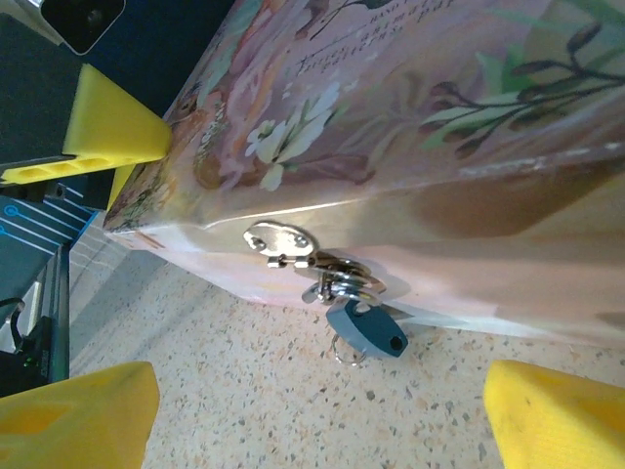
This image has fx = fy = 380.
gripper-frame in-plane gripper move to the pink illustrated box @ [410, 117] (inches; positive means right and down) ... 0.6, -2.4
sideways offset of the padlock from fingertips (inches; count right as positive) ... 0.6
fingertip advance needed to reach the padlock (inches) ... 1.3
